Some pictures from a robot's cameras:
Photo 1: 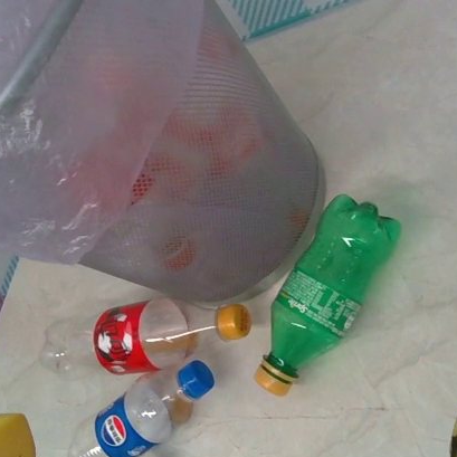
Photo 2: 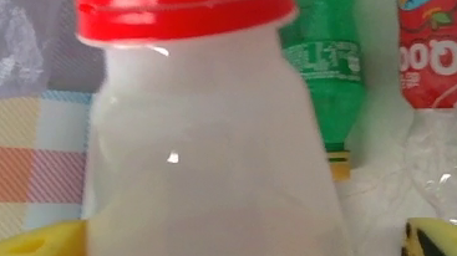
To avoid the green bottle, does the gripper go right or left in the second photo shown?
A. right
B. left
B.
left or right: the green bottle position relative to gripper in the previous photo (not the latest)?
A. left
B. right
B.
